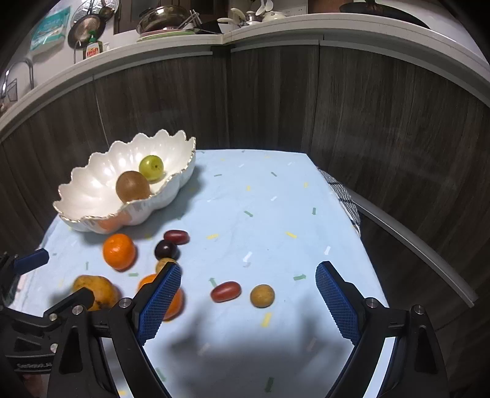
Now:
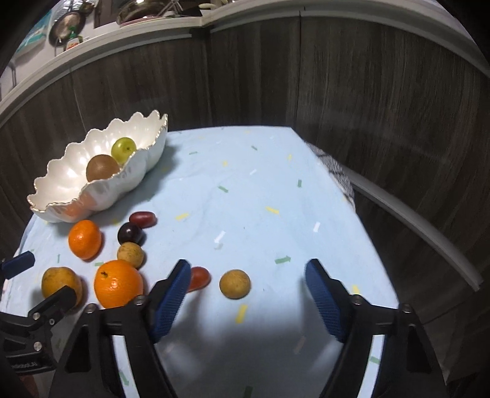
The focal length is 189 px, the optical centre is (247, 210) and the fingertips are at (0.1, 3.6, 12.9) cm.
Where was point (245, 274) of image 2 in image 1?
[271, 288]
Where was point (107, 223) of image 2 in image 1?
[139, 237]
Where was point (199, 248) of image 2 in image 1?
[230, 265]
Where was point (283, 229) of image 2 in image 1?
[300, 251]
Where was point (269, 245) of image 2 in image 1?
[289, 264]
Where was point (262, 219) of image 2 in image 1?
[283, 242]
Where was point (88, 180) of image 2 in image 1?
[118, 194]
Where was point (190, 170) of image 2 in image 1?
[216, 192]
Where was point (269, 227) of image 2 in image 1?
[289, 249]
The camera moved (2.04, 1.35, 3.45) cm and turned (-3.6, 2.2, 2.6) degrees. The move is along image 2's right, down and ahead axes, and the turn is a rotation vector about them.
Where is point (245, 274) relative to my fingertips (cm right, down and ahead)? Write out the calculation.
Match in image 1: (271, 288)
Lens distortion: too large to triangulate
Depth ≈ 13.4 cm
Right of the camera ≈ -0.2 cm
Down from the camera ≈ 4.7 cm
Offset = (right, down, depth) − fingertips = (-0.2, 4.7, 13.4) − (0.1, 3.6, 12.9) = (-0.3, 1.1, 0.5) cm
Is that point where the fingertips would close? maybe
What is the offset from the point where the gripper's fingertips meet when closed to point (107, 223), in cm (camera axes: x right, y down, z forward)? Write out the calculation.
Match in image 1: (139, 237)
Lens distortion: too large to triangulate
Depth ≈ 19.3 cm
Right of the camera ≈ -17.9 cm
Down from the camera ≈ 1.6 cm
Offset = (right, down, depth) − fingertips = (-17.9, 1.6, 19.3) − (0.1, 3.6, 12.9) = (-18.0, -2.0, 6.4) cm
Is that point where the fingertips would close? no
